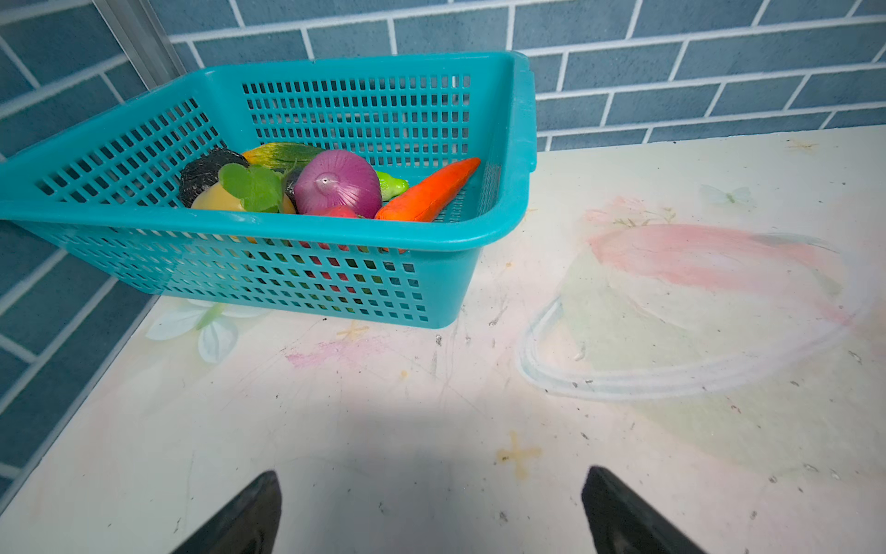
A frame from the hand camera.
From the food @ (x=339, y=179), is the gripper toward the left or right edge of the image? Answer: right
Looking at the image, are the gripper's fingertips to the left or to the right of the teal basket @ (x=416, y=112)? Answer: right
If the robot picked up the orange carrot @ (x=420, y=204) and carried it over to the teal basket @ (x=416, y=112), would it move up or down in the image? Answer: up
